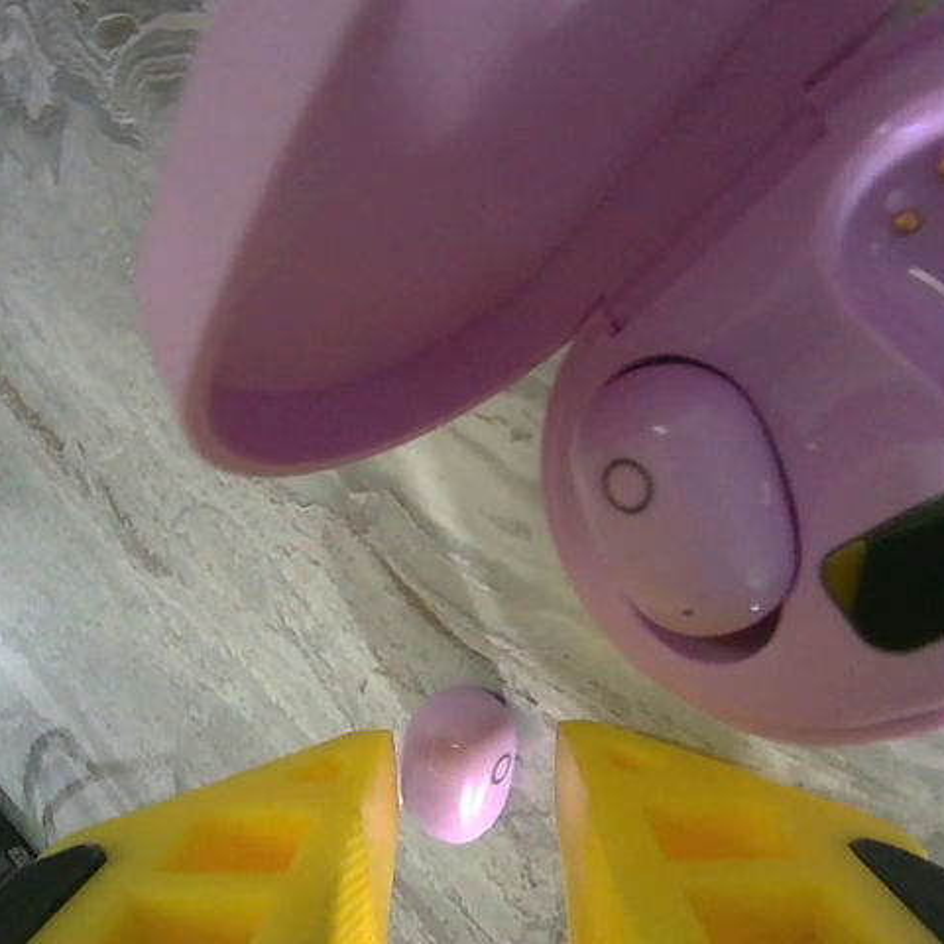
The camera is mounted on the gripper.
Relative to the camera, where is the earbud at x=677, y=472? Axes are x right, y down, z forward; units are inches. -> (0.6, 0.0, 2.2)
